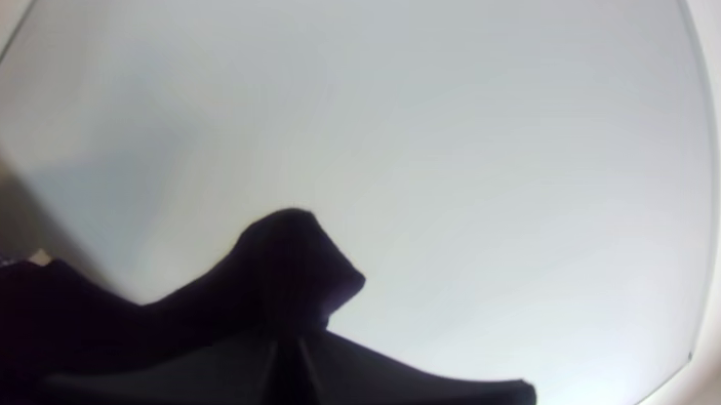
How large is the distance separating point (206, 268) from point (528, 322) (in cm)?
62.6

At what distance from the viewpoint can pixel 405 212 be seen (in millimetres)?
526

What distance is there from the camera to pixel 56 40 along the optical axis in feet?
1.215

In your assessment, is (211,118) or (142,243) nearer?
(211,118)

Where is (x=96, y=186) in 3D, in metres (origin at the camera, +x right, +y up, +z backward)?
(-0.435, 0.038, -0.473)

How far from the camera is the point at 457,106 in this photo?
1.534 ft

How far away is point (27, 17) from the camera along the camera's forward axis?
1.118 ft

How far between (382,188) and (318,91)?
161 mm

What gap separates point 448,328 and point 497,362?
18.3cm

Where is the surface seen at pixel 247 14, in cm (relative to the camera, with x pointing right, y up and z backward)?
(-13.4, 25.2, -40.3)

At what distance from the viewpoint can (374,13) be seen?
41.4 cm

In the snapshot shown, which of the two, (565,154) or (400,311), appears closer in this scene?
(565,154)

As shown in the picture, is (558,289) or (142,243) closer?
(142,243)

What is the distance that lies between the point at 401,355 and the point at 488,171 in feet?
1.276

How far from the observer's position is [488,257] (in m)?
0.566

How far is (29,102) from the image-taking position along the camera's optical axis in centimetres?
40.0

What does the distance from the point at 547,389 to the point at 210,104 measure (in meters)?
0.982

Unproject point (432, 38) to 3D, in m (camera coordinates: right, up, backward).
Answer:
(0.103, 0.216, -0.429)

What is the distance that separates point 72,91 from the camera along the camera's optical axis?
0.409 metres

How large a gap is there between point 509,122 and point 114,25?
0.592 metres

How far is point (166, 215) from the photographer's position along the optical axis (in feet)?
1.653
